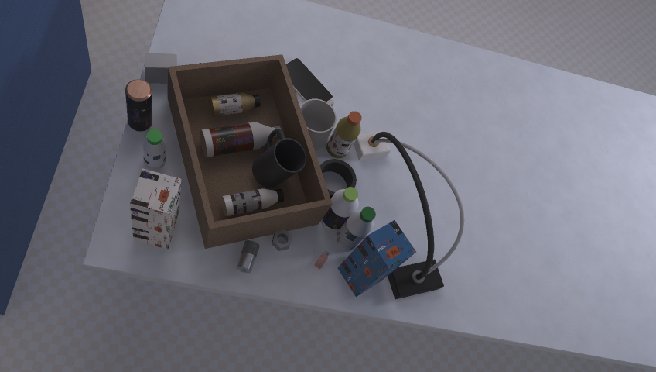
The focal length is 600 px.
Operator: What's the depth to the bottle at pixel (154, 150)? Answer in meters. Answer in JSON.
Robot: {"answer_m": 1.23}
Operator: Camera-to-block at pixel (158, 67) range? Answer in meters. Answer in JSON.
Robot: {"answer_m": 1.34}
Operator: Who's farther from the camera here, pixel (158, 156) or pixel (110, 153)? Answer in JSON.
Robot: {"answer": "pixel (110, 153)"}
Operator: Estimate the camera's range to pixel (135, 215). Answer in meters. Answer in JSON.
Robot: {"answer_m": 1.10}
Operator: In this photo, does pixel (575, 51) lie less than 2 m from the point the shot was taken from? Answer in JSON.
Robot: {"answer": false}
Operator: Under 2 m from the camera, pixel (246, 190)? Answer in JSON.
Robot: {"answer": true}
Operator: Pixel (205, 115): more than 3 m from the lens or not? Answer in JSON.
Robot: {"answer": false}
